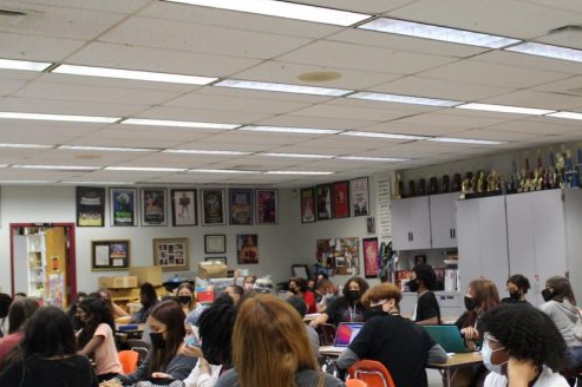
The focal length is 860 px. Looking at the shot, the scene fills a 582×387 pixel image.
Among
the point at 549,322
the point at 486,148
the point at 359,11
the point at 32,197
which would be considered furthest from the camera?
the point at 32,197

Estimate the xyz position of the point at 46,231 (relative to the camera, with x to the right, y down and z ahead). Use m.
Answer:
(-3.98, 0.64, 14.50)

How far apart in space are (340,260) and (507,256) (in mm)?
4612

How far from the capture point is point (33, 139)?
960cm

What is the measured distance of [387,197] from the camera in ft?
46.7

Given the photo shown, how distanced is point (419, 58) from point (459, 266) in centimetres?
653

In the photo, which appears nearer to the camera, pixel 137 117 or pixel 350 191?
pixel 137 117

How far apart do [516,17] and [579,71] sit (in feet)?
5.97

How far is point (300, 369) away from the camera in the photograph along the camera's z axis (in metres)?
2.65

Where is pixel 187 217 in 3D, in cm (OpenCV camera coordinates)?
(-186, 44, 1574)

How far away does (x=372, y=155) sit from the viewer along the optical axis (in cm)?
1184

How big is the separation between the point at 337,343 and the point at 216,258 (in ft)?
27.3

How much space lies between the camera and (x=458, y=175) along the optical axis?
12.8 meters

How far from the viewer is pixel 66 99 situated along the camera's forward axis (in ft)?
24.5

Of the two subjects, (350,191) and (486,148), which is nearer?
(486,148)

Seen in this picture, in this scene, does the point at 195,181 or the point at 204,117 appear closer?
the point at 204,117

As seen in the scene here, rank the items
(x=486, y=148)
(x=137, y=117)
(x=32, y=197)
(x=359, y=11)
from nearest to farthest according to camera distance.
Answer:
(x=359, y=11)
(x=137, y=117)
(x=486, y=148)
(x=32, y=197)

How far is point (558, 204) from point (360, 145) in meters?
2.61

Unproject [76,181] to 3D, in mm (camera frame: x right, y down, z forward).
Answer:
(-3401, -192, 14068)

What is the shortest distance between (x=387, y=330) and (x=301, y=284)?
20.5ft

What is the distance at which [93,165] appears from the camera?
1202 cm

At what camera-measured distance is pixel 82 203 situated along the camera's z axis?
14.9 metres

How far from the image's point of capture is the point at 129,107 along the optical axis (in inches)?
309
